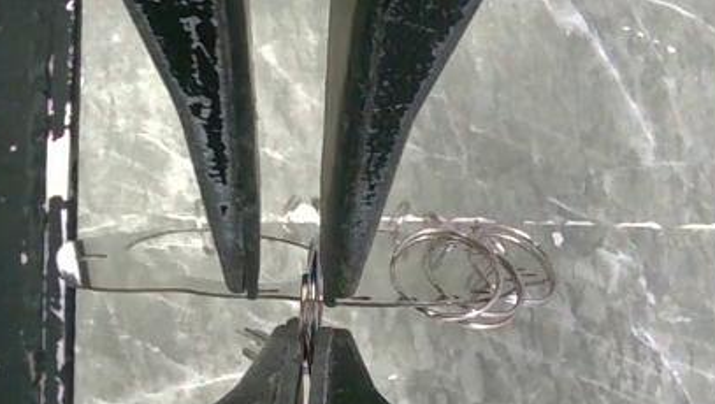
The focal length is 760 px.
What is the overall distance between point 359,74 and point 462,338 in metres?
0.336

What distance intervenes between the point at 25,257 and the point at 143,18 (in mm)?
323

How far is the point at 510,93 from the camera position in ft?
1.387

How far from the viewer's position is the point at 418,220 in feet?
1.343

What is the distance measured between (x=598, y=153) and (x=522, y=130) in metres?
0.046

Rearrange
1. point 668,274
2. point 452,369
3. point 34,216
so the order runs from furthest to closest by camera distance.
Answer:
point 668,274 → point 452,369 → point 34,216

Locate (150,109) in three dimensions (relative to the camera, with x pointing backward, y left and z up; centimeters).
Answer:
(-38.7, 10.5, 4.6)

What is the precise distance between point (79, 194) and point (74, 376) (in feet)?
0.299

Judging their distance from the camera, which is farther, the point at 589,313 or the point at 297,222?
the point at 589,313

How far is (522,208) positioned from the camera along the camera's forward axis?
0.420 metres

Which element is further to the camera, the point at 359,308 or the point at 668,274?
the point at 668,274

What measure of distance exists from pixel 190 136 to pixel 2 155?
31.4 centimetres

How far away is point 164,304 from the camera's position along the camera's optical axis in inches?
15.06

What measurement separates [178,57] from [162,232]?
31.0 cm

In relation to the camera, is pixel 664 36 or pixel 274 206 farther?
pixel 664 36

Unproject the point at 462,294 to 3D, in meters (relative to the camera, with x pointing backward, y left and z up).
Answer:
(-0.411, -0.057, -0.050)

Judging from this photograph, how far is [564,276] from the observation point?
423 millimetres

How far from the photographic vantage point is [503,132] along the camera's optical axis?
16.56 inches

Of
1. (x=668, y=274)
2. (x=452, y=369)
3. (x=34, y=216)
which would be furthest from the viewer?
(x=668, y=274)

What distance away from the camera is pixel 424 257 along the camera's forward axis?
40.8cm

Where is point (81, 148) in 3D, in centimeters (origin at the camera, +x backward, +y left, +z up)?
(-37.9, 13.8, 2.6)

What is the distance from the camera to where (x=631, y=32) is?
0.438 metres

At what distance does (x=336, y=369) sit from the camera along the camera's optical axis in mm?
113
